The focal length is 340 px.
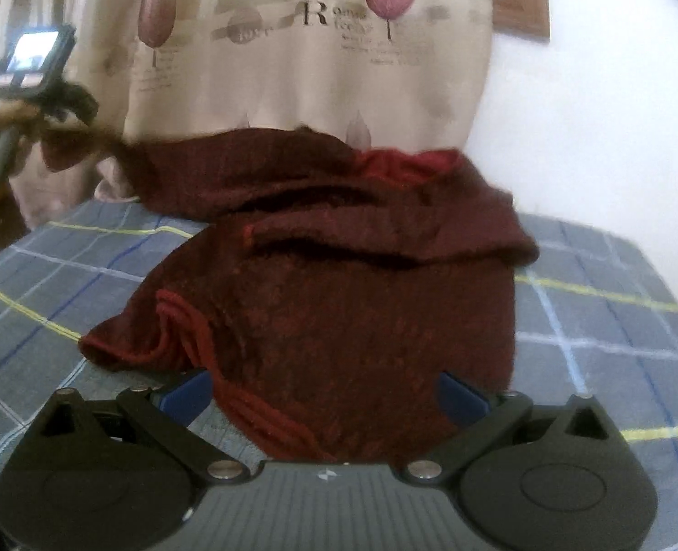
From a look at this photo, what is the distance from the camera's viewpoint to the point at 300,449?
0.601ft

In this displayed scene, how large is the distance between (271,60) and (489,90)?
1.223ft

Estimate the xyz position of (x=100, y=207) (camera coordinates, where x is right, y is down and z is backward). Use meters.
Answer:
(-0.483, -0.144, -0.563)

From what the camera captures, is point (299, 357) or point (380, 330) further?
point (380, 330)

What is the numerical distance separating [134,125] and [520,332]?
25.94 inches

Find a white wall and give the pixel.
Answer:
(604, 122)

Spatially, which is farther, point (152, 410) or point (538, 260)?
point (538, 260)

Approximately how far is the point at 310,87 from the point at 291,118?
0.231ft

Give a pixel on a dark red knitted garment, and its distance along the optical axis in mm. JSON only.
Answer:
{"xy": [343, 277], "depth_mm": 333}

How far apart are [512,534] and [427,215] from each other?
0.438 m

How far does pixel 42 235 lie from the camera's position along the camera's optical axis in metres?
0.481

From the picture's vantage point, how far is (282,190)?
0.441m

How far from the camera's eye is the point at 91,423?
0.188 feet

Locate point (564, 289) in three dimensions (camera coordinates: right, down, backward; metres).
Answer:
(0.281, 0.014, -0.357)

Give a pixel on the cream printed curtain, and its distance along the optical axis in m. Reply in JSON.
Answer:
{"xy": [307, 62], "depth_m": 0.444}

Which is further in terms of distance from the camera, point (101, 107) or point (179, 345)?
point (101, 107)

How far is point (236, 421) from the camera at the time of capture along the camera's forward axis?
0.199 metres

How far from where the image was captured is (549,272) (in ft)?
1.279

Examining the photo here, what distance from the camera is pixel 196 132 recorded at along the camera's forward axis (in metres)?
0.609

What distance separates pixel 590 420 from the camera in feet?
0.212
